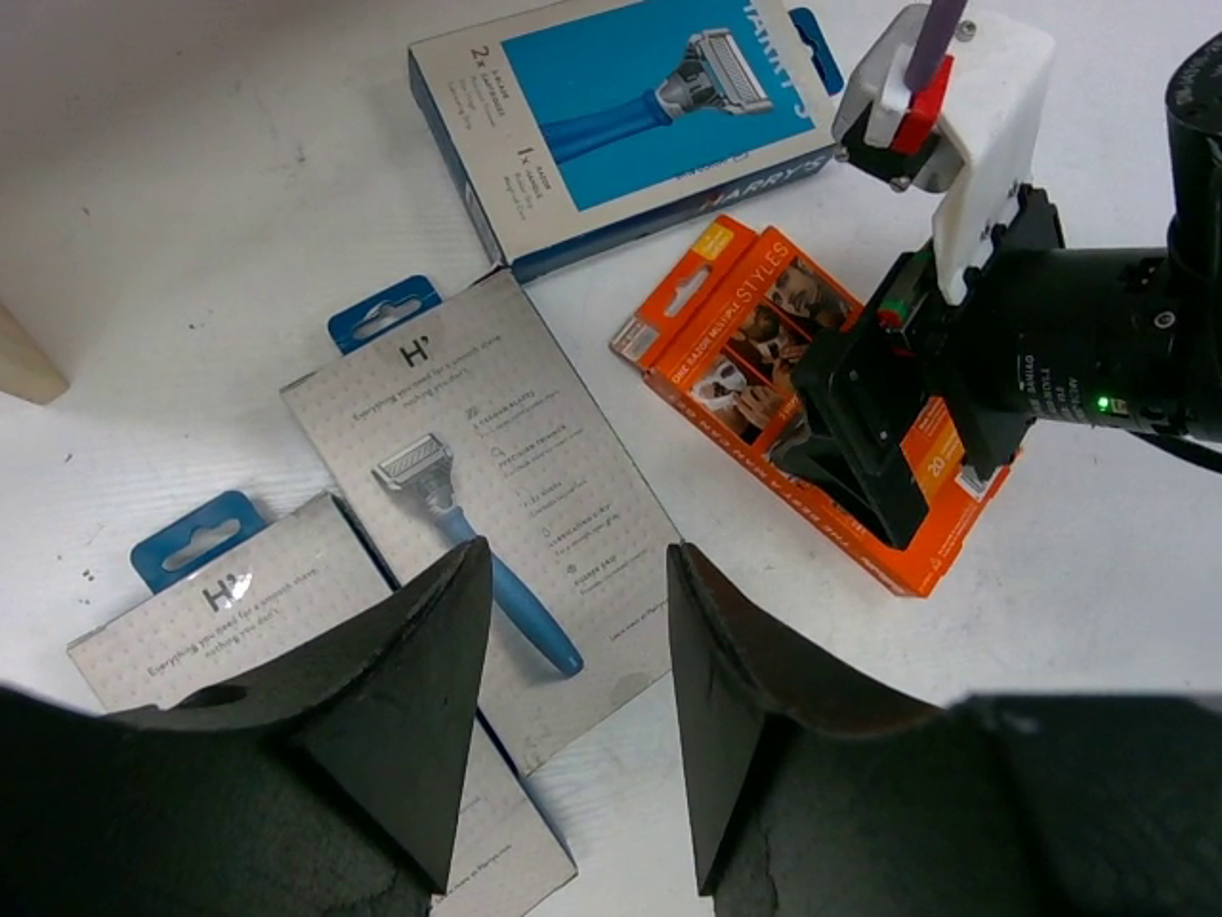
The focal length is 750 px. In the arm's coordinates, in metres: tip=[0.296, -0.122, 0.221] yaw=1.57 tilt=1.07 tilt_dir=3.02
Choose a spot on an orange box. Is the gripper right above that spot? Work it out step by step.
Orange box: pixel (718, 335)
Where the gripper would land: (514, 576)
Offset right in the image ~ 0.093 m
Offset up in the image ~ 0.115 m
Image right, in the arm's axes = (cos(yaw), sin(yaw)) = (cos(1.57), sin(1.57)) = (0.001, 1.000)
Image up, in the arm's axes = (-sin(yaw), cos(yaw)) = (-1.000, 0.001)
Move = offset right * image right + offset up * image up = 0.093 * (0.001, 1.000) + 0.115 * (-1.000, 0.001) = (-0.115, 0.093) m
Goal = tip + move = (0.296, -0.122) + (-0.115, 0.093) = (0.181, -0.029) m
Distance to move = sqrt((-0.115)**2 + 0.093**2) = 0.148 m
Lined up (within 0.02 m)? 0.148 >= 0.02, so no
